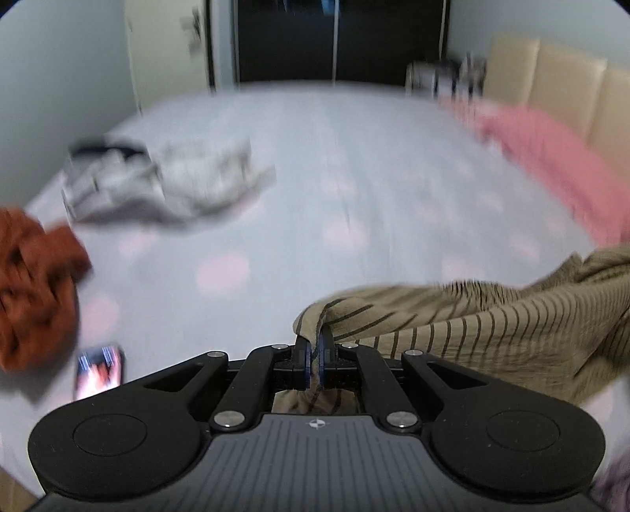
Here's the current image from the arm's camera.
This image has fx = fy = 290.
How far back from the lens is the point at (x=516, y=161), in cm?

Close to 74.6 cm.

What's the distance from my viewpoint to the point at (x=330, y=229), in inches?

Maybe 17.1 in.

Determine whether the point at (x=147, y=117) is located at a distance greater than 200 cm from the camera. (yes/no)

No.

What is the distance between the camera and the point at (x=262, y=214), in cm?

Roughly 45.3 cm from the viewpoint.

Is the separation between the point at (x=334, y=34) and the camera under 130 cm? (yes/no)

No.

